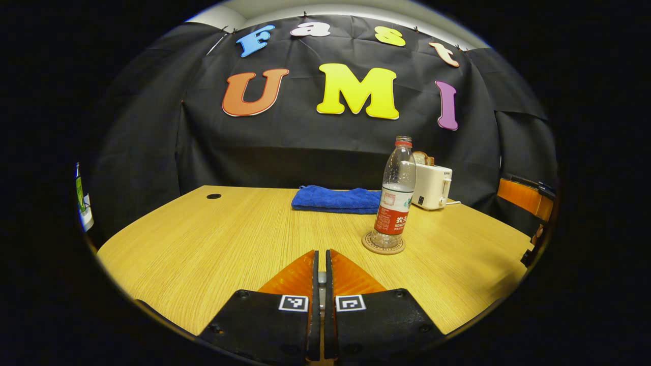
Query: From where the camera sits, does the folded blue towel at pixel (335, 199) lie nearer than the spot at pixel (344, 275)? Write 1 for yes and 0 for no.
Result: 0
Query: Taking 20cm as the threshold, is the round coaster at pixel (382, 250) beyond it from the camera? Write 1 for yes and 0 for no.
Result: 1
Query: Depth comparison between the wooden table at pixel (203, 239) and the white toaster at pixel (432, 185): which is farther?
Result: The white toaster sits farther back.
Query: Please report how much more distance separates the camera from the spot at pixel (356, 173) than from the spot at pixel (426, 250). Report lengths in cm.
Result: The spot at pixel (356, 173) is farther by 38.0cm.
Query: Depth order question: does the spot at pixel (217, 210) come after the spot at pixel (229, 127) going away from the camera? Write 1 for yes and 0 for no.
Result: 0
Query: How much deeper does the spot at pixel (205, 113) sit in the image than the spot at pixel (420, 246) in cm?
Result: Looks like 27.4cm.
